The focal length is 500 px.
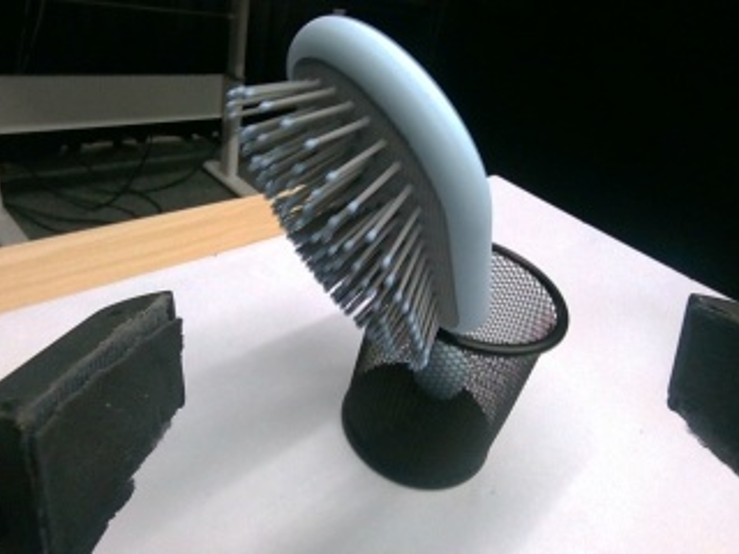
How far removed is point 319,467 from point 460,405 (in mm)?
79

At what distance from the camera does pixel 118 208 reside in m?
1.572

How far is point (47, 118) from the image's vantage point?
1.381 meters

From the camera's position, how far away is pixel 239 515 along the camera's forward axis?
0.721ft

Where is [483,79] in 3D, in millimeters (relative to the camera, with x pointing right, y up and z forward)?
(331, 571, 1438)

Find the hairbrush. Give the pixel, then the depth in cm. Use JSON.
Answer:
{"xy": [400, 197], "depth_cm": 12.8}

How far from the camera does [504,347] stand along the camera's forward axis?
197 mm

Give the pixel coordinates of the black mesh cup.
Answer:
(446, 393)

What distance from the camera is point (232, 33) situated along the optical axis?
1577 millimetres

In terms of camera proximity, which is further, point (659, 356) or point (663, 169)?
point (663, 169)

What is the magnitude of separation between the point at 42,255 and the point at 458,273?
13.19 inches

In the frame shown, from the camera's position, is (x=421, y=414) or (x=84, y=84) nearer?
(x=421, y=414)

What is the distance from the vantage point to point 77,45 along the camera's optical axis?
4.842ft

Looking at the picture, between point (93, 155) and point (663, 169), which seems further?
point (93, 155)

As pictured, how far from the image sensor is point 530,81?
1342mm

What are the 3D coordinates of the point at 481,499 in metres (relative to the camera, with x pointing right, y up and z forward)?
(0.057, -0.113, 0.251)

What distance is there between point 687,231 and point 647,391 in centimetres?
97.9

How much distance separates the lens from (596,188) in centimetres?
126.6

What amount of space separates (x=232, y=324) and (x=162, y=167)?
1.717 m
